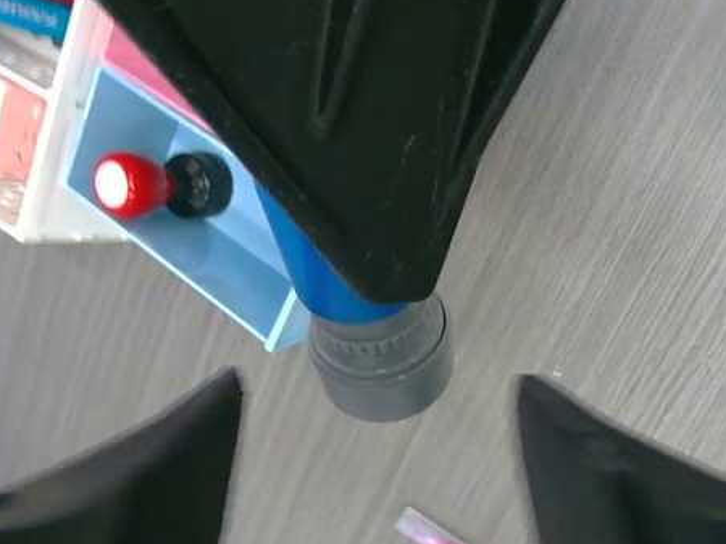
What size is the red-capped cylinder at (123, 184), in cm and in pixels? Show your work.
Real span ≈ 4.1 cm
Edges: (94, 184), (173, 184)
Apparent span = 173 - 94 = 79 px
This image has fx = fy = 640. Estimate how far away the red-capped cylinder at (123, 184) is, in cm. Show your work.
Distance from the camera = focal length * real span / apparent span = 640 * 4.1 / 79 = 33.2 cm
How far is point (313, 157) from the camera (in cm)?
8.2
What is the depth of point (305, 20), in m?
0.070
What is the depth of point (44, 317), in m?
0.477
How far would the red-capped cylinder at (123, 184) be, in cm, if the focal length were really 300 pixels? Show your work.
Distance from the camera = focal length * real span / apparent span = 300 * 4.1 / 79 = 15.6 cm
